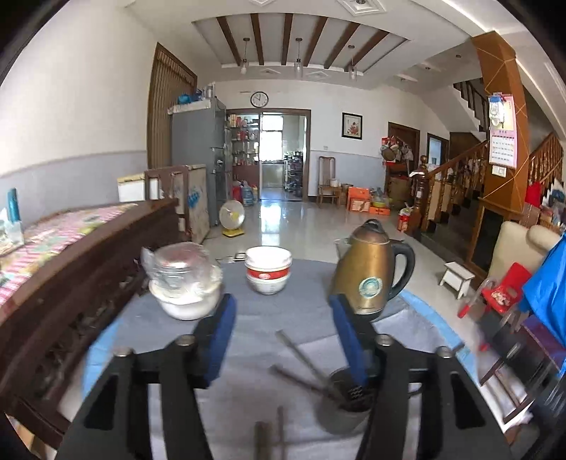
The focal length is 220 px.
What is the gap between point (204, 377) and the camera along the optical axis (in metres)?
0.064

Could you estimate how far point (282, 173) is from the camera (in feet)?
15.880

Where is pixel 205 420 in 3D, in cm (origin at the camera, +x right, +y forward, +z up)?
(-12.2, 24.3, -28.2)

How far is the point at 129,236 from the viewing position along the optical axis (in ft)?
1.746

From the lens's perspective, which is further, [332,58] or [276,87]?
[276,87]

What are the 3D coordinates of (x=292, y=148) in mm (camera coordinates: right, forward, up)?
(229, 4539, 2109)

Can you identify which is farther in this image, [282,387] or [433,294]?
[433,294]

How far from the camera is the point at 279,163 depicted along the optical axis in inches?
183.88

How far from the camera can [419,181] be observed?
2626mm

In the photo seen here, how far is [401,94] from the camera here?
3.677 meters

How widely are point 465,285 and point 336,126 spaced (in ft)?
13.058

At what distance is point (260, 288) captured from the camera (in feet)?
1.824

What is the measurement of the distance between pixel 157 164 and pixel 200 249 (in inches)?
94.81

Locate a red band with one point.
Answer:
(269, 275)

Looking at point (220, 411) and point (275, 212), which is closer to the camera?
point (220, 411)

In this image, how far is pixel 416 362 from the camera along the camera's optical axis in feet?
0.214

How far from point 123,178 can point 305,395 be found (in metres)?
1.883
